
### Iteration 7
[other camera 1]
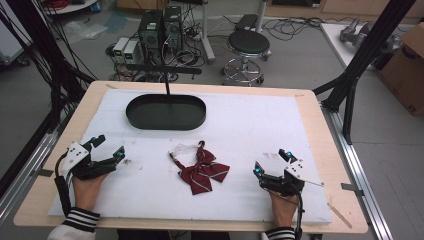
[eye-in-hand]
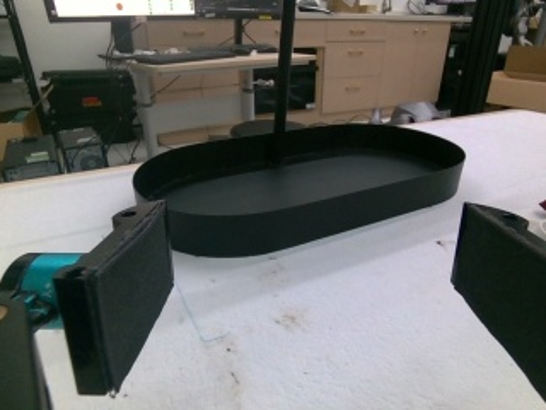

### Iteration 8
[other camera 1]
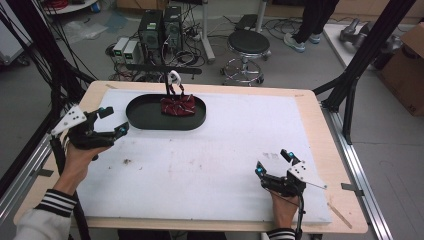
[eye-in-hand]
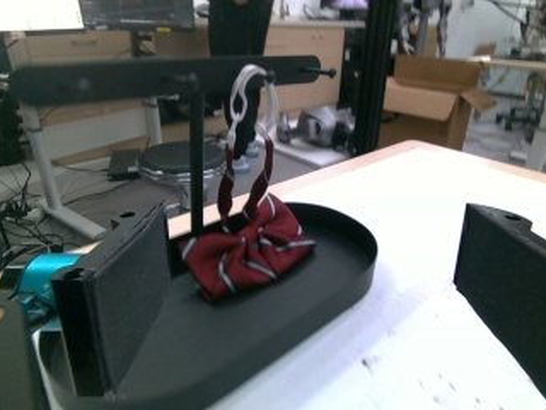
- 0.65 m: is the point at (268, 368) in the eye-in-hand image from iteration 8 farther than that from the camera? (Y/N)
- N
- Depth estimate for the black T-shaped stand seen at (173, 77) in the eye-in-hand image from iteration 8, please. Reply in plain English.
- The depth is 0.26 m.
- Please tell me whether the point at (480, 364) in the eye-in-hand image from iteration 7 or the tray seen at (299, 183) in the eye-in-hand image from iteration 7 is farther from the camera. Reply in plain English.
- It would be the tray seen at (299, 183) in the eye-in-hand image from iteration 7.
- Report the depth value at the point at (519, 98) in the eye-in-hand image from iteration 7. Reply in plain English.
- Its depth is about 1.80 m.
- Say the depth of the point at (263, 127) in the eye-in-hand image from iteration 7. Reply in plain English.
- I'd estimate 1.40 m.
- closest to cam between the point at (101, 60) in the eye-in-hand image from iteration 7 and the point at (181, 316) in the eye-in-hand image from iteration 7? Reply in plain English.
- The point at (181, 316) in the eye-in-hand image from iteration 7 sits closer.
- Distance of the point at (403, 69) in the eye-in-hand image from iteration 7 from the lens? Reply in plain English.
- I'd estimate 3.15 m.
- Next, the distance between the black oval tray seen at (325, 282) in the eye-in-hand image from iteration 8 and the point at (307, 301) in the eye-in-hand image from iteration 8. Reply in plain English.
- It's about 0.03 m.
